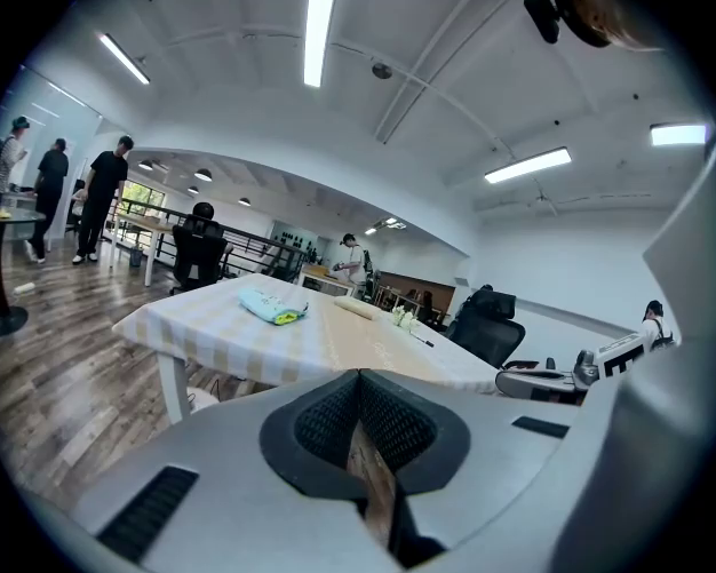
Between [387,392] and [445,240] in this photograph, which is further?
[445,240]

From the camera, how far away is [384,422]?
78 mm

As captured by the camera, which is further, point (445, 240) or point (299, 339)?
point (445, 240)

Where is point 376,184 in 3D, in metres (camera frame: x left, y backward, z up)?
(-0.358, -2.971, 1.916)

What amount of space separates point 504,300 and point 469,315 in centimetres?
30.8

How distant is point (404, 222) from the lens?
332.3 cm

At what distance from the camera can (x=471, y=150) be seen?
2.244 metres

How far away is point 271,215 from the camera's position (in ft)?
15.510

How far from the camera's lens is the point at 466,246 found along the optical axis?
3661 millimetres

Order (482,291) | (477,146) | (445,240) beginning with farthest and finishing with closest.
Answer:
(445,240)
(477,146)
(482,291)

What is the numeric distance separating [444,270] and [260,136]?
5.089 meters

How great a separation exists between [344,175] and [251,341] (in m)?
3.260

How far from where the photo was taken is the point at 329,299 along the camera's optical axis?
3.392 feet

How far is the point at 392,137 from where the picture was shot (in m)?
2.681

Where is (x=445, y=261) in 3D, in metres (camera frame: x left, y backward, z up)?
(-2.373, -4.387, 0.684)

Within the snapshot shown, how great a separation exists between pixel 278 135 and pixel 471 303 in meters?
3.867

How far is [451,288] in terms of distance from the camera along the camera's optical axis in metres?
4.120

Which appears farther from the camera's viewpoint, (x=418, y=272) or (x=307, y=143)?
(x=418, y=272)

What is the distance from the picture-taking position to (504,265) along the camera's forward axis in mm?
2967

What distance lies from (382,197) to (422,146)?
130.6 cm

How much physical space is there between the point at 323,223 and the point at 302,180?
8.157ft

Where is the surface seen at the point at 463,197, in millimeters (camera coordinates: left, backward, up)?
(-2503, -3468, 2113)

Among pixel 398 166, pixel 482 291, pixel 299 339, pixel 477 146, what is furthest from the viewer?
pixel 398 166
